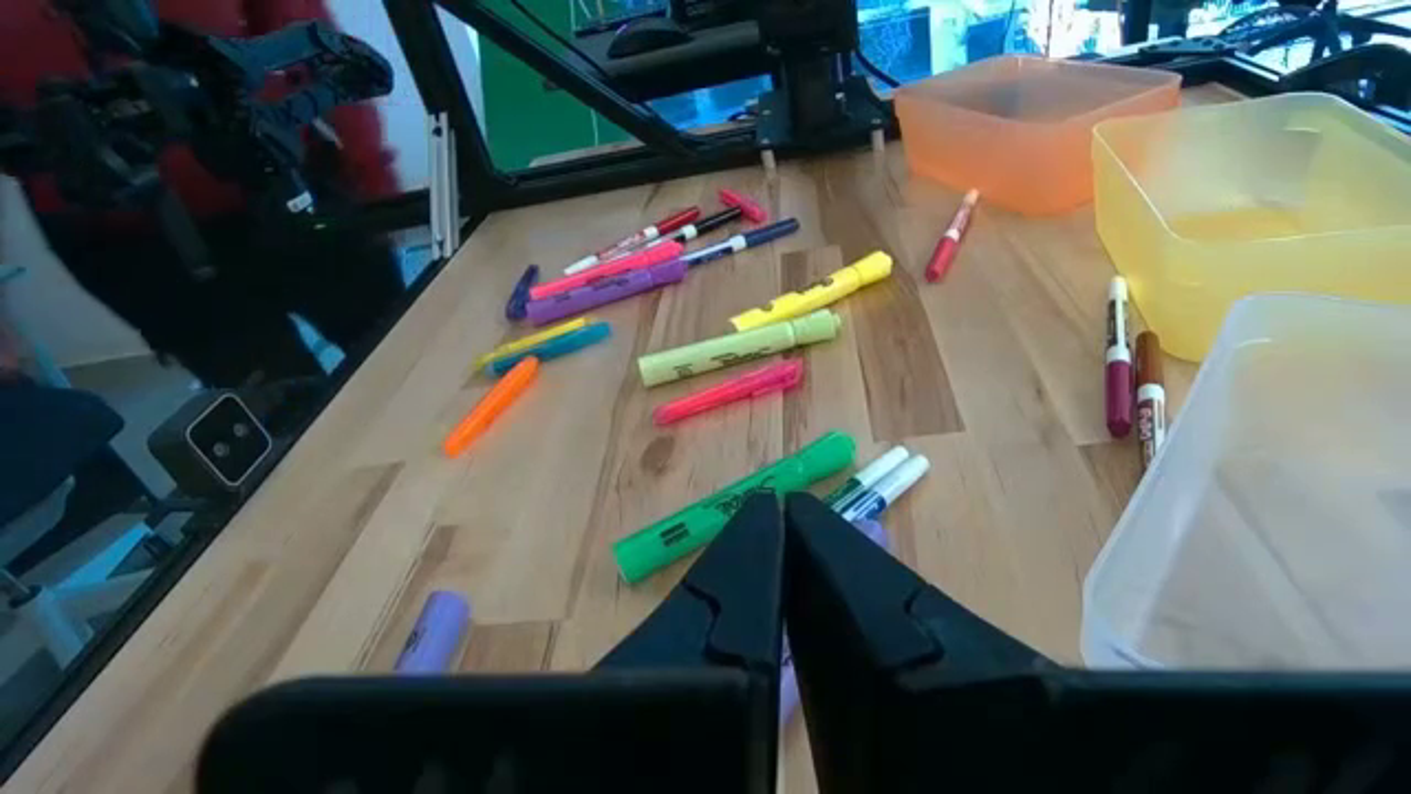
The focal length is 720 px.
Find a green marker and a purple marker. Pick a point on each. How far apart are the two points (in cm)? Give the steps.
Green marker: pixel (658, 543), depth ≈ 29.9 cm
Purple marker: pixel (614, 287), depth ≈ 52.3 cm
Difference across the image ≈ 15.0 cm
Depth difference = 52.3 − 29.9 = 22.4 cm
Distance = √(difference across the image² + depth difference²) = √(15.0² + 22.4²) = 27.0 cm
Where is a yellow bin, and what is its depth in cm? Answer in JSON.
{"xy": [1251, 190], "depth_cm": 44.5}
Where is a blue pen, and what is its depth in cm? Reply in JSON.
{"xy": [576, 340], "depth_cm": 47.4}
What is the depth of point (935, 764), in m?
0.05
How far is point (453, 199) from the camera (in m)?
0.70
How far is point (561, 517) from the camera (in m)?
0.34
